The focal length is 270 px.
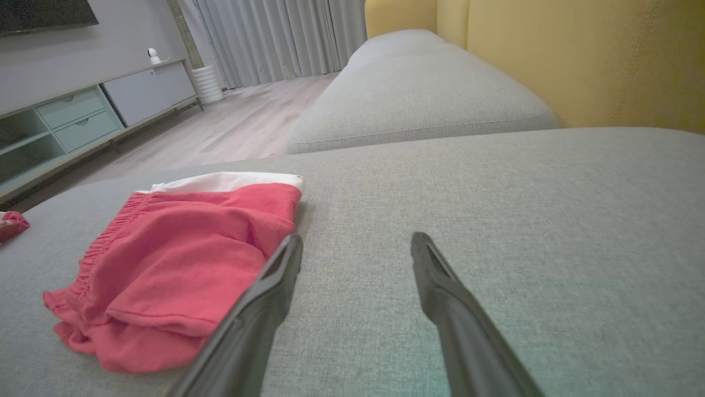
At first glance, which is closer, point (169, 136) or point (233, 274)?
point (233, 274)

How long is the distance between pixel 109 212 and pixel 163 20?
3.472m

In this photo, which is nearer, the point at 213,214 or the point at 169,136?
the point at 213,214

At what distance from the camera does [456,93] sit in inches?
21.72

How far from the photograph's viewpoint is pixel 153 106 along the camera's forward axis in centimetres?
218.4

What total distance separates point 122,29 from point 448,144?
3.247m

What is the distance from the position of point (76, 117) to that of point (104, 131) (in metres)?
0.180

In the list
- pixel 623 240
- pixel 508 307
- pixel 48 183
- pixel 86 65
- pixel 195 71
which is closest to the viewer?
pixel 508 307

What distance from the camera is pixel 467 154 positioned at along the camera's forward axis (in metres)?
0.302

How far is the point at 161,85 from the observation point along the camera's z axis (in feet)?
7.383

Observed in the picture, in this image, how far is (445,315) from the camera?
0.247 ft

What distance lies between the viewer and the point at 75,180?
1717mm

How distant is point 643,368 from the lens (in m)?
0.115

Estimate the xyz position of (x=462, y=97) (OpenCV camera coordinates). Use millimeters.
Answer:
(218, -245, 537)

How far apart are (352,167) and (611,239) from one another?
0.761 ft

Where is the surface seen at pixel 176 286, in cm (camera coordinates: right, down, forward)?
(-10.2, 3.8, 15.5)

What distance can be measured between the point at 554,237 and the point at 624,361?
0.083m

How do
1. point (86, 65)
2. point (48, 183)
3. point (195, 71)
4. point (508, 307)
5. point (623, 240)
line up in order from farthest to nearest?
point (195, 71) > point (86, 65) > point (48, 183) > point (623, 240) > point (508, 307)

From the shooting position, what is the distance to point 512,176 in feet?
0.810

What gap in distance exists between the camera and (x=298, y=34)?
318.9 cm

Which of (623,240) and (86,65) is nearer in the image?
(623,240)

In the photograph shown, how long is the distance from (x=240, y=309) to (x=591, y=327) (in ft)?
0.542

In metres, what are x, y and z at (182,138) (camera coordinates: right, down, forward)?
(-1.300, -0.622, 2.039)
